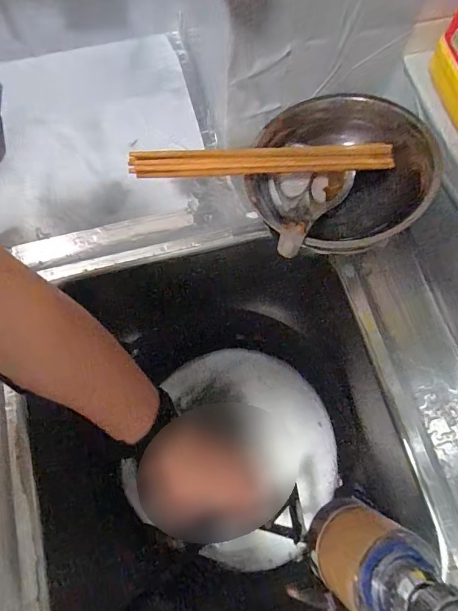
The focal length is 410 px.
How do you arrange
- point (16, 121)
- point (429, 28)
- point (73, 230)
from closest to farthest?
1. point (429, 28)
2. point (73, 230)
3. point (16, 121)

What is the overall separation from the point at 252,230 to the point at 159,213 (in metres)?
0.12

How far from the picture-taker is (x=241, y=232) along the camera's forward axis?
19.11 inches

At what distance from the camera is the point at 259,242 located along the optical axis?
0.48 m

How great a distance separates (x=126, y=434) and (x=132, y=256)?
20.3 cm

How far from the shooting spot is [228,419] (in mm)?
455

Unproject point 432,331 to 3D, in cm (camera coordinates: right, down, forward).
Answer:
(22.3, 2.8, 44.5)

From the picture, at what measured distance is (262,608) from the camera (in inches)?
16.90

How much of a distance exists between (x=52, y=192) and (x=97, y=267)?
4.94 inches

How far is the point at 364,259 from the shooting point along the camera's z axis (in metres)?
0.46

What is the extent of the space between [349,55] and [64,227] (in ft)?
1.19

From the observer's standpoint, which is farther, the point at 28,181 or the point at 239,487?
the point at 28,181

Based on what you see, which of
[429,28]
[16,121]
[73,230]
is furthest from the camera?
[16,121]

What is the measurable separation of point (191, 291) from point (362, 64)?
0.31m

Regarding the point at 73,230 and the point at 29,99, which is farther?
the point at 29,99

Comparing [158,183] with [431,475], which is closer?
[431,475]

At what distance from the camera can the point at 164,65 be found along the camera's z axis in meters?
0.56

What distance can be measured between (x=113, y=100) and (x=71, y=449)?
1.489 ft

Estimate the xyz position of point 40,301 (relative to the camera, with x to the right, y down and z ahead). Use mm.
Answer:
(-130, -3, 279)

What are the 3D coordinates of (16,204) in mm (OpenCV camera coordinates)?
(-259, -123, 494)

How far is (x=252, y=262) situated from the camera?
0.50 meters

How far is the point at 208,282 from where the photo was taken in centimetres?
51.5

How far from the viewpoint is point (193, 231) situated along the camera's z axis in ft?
1.59
